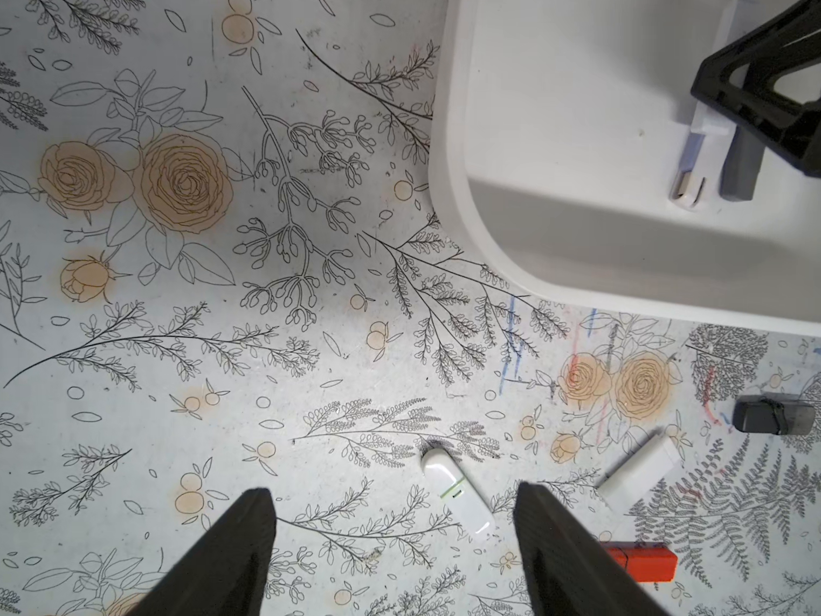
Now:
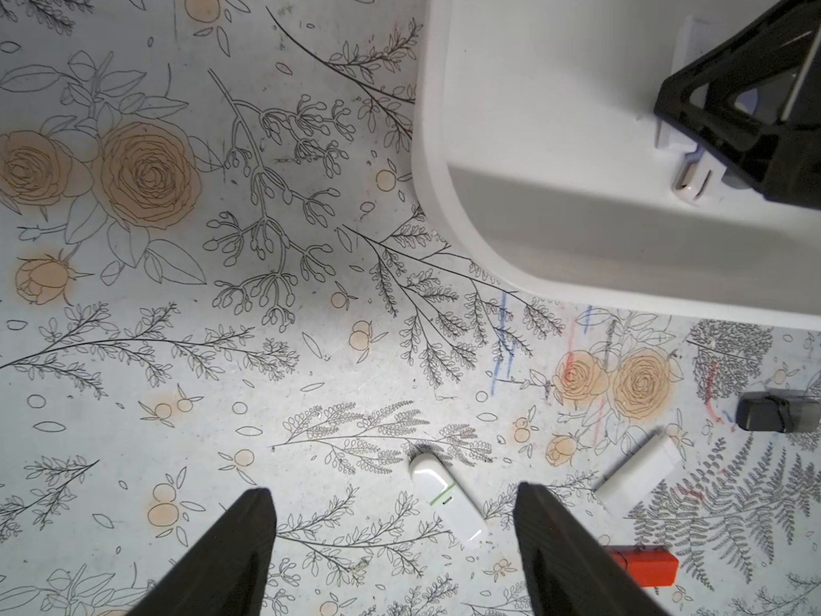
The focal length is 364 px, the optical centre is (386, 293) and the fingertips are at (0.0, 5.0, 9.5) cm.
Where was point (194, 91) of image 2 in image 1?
[229, 107]
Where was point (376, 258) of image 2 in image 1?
[393, 263]
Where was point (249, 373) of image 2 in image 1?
[273, 369]
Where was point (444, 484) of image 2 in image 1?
[453, 478]
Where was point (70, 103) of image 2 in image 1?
[115, 116]
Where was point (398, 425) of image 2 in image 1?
[411, 421]
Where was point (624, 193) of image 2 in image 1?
[625, 203]
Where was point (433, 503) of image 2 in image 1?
[443, 496]
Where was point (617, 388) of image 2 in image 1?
[619, 389]
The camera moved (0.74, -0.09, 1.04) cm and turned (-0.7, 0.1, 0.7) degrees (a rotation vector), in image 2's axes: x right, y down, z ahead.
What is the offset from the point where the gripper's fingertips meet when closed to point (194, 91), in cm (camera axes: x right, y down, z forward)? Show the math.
Match in image 1: (229, 107)
Lens distortion: small
With the camera's turn undone = (229, 107) rotated by (0.7, -0.1, -0.7) degrees = (225, 103)
Disparity in x = 225 - 194 = 31 px
Pixels from centre = 225 - 386 = -161 px
Depth = (focal length * move right - pixels from centre * move ahead) / disparity = (364 * 0.74 - (-161) * 1.04) / 31 = (269.36 - (-167.44)) / 31 = 436.8 / 31 = 14.1 cm
Right of the camera ≈ -7.4 cm
Down from the camera ≈ -7.3 cm
From the fingertips = (right, down, depth) - fingertips = (-7.4, -7.3, 14.1) - (0.0, 5.0, 9.5) = (-7.4, -12.3, 4.6) cm
Between the fingers? no
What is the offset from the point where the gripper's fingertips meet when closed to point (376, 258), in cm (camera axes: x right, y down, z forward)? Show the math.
Match in image 1: (393, 263)
Lens distortion: small
With the camera's turn undone = (393, 263) rotated by (0.7, -0.1, -0.7) degrees = (392, 258)
Disparity in x = 392 - 376 = 16 px
Pixels from centre = 392 - 386 = 6 px
Depth = (focal length * move right - pixels from centre * move ahead) / disparity = (364 * 0.74 - 6 * 1.04) / 16 = (269.36 - 6.24) / 16 = 263.12 / 16 = 16.4 cm
Right of the camera = (x - centre x) * depth / focal length = (376 - 386) * 16.4 / 364 = -0.5 cm
Down from the camera = (y - centre y) * depth / focal length = (258 - 293) * 16.4 / 364 = -1.6 cm
From the fingertips = (right, down, depth) - fingertips = (-0.5, -1.6, 16.4) - (0.0, 5.0, 9.5) = (-0.5, -6.6, 6.9) cm
Between the fingers? no
